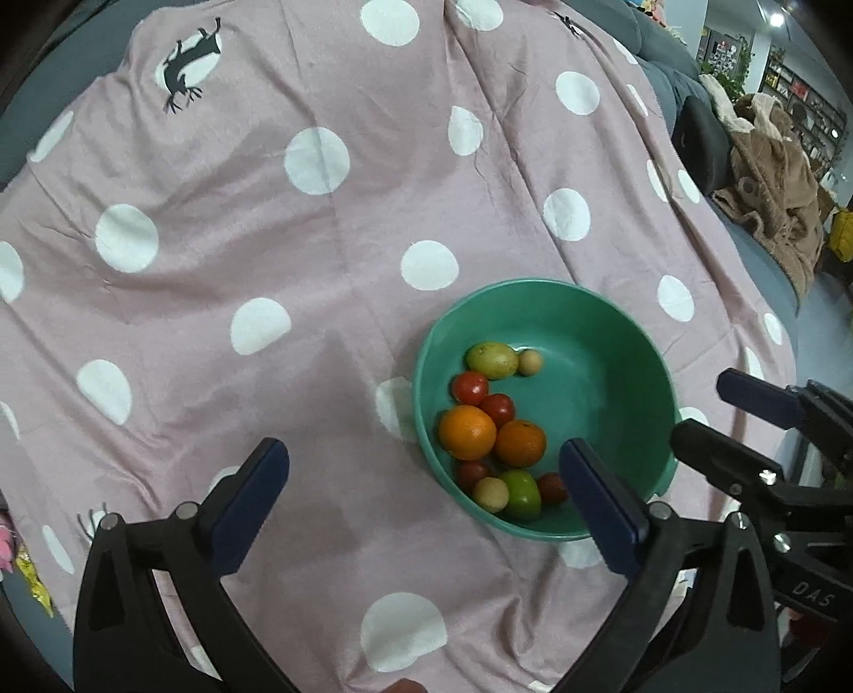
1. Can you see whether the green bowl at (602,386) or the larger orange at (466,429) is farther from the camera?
the green bowl
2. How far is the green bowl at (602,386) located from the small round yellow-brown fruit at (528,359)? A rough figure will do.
8 centimetres
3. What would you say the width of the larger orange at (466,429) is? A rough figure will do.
4 centimetres
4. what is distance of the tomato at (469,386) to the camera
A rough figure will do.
27 centimetres
